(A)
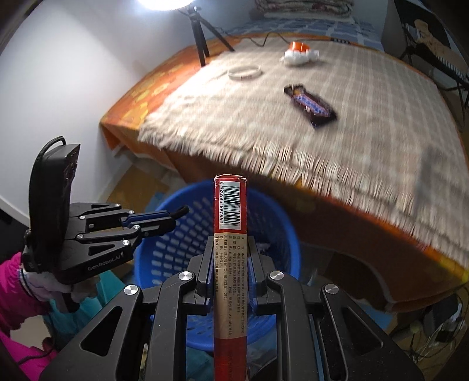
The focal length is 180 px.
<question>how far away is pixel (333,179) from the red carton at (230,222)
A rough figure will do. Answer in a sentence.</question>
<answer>The distance from the red carton at (230,222) to pixel (333,179) is 13 cm.</answer>
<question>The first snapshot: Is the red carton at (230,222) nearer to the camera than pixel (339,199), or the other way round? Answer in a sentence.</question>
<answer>Of pixel (339,199) and the red carton at (230,222), nearest the camera position is the red carton at (230,222).</answer>
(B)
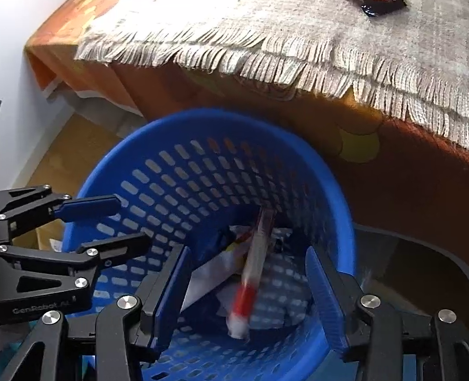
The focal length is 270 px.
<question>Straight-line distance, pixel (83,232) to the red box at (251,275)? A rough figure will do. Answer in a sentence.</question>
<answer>Between pixel (83,232) and the red box at (251,275), the distance is 21 cm.</answer>
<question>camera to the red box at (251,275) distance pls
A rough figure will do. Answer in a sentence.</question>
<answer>In this image, the depth of the red box at (251,275) is roughly 33 cm.</answer>
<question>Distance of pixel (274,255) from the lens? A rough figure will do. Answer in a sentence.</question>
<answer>The z-distance from the camera to pixel (274,255) is 35 cm.</answer>
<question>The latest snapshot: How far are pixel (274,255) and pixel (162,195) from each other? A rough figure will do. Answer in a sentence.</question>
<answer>The distance of pixel (274,255) from pixel (162,195) is about 16 cm.</answer>
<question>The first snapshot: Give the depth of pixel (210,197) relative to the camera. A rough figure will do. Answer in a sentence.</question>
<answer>The distance from the camera to pixel (210,197) is 31 cm.</answer>
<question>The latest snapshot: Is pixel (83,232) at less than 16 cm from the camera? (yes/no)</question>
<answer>No</answer>
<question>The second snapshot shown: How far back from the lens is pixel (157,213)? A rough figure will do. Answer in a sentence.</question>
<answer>From where the picture was taken, pixel (157,213) is about 33 cm away.</answer>
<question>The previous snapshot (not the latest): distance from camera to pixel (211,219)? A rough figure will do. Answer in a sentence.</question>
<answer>The distance from the camera to pixel (211,219) is 37 cm.</answer>
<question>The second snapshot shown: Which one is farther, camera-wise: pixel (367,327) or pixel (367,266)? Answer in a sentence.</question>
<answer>For pixel (367,327) versus pixel (367,266), the deeper object is pixel (367,266).</answer>
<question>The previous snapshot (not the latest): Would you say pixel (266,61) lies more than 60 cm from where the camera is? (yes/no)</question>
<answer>No</answer>
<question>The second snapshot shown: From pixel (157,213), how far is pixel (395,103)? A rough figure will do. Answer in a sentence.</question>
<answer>Measured in 3D, the distance from pixel (157,213) to pixel (395,103) is 29 cm.</answer>
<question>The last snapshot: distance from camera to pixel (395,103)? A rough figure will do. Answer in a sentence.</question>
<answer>From where the picture was taken, pixel (395,103) is about 13 cm away.</answer>
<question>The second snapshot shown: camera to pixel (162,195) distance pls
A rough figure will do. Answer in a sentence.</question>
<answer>The depth of pixel (162,195) is 32 cm.</answer>
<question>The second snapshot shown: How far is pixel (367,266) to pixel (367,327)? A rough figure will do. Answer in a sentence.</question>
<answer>Measured in 3D, the distance from pixel (367,266) to pixel (367,327) is 34 cm.</answer>
